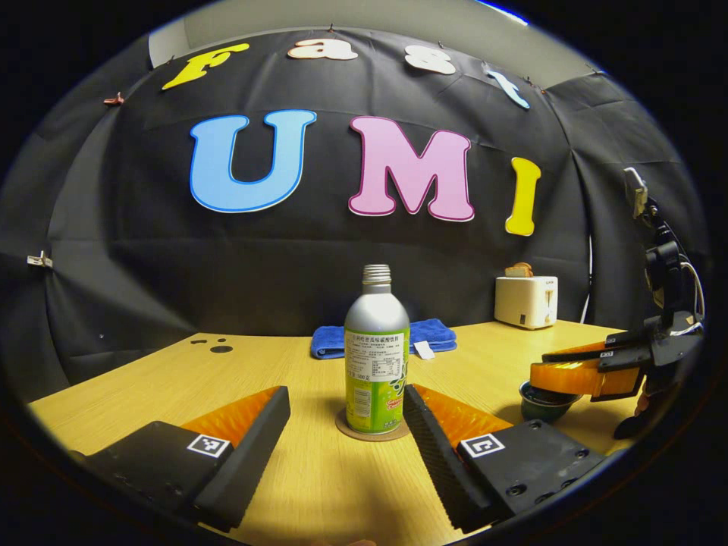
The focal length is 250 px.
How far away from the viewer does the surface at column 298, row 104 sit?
approx. 42.3 cm
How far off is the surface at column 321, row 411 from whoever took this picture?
approx. 23.0 cm
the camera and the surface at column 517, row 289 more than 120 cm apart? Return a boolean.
false
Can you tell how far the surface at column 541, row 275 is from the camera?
approx. 66.5 cm
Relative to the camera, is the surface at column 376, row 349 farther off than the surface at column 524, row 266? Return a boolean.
false
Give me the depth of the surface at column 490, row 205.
approx. 56.9 cm
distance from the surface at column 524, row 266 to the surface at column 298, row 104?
approx. 76.0 cm
